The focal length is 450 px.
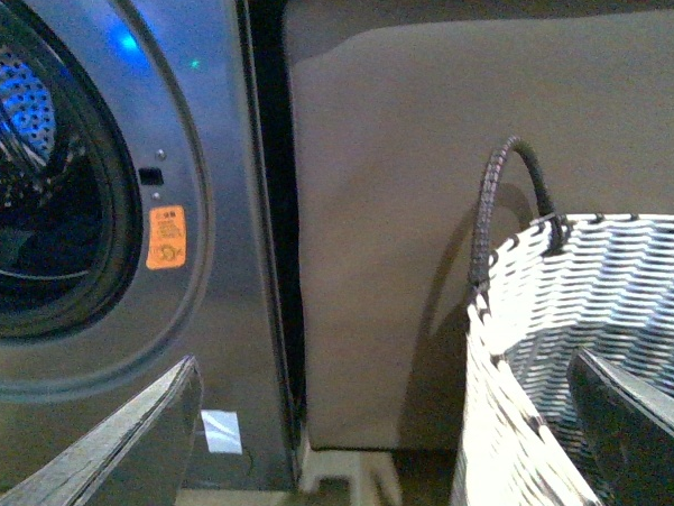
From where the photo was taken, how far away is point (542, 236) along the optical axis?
12.32 inches

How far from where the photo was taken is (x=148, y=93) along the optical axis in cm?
28.4

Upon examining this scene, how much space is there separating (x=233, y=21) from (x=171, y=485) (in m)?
0.25

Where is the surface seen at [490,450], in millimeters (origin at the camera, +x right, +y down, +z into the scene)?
(78, 100, 222)

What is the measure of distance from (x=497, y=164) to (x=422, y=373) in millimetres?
195

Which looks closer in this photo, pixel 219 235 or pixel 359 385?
pixel 219 235

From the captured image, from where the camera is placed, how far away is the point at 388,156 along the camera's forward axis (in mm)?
297

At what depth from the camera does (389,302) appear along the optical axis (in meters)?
0.36

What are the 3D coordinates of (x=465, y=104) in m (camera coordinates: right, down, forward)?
(0.080, -0.092, 0.278)

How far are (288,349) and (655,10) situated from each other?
1.188 feet

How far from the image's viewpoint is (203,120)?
0.28 m

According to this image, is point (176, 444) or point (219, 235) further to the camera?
point (219, 235)

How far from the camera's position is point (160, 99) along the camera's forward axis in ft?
0.93

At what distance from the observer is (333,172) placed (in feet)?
1.01

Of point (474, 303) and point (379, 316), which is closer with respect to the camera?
point (474, 303)

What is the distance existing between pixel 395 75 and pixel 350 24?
0.04 metres

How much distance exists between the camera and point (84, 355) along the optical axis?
1.401 feet

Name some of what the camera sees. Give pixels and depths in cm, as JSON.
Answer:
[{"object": "machine", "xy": [114, 358], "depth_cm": 42.1}, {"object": "striped woven basket", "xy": [522, 281], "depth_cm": 33.2}]
